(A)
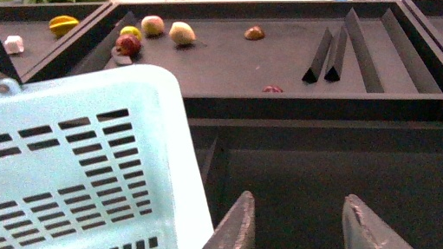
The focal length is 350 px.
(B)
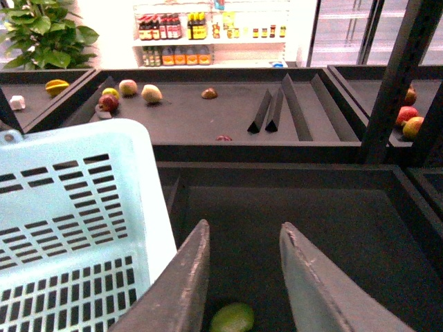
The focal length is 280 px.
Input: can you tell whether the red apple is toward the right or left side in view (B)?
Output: left
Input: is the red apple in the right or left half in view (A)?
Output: left
